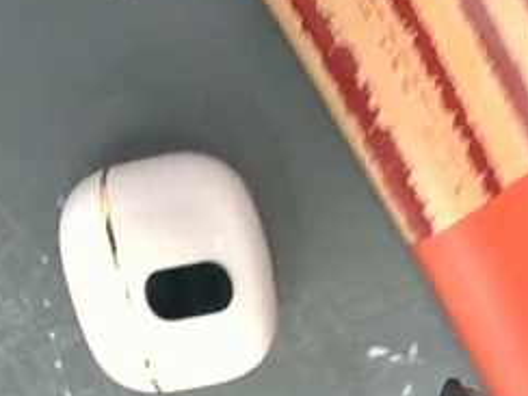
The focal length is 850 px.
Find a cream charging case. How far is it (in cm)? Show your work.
Position in the image: (163, 239)
Endpoints: (146, 161), (191, 388)
Size in pixels = sqrt((191 - 146)^2 + (388 - 161)^2) = 231 px
True size ≈ 5.1 cm
Distance from the camera = focal length * true size / size in pixels = 850 * 5.1 / 231 = 18.8 cm
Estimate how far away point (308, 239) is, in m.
0.199
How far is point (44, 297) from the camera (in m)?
0.211
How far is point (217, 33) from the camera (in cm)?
18.4
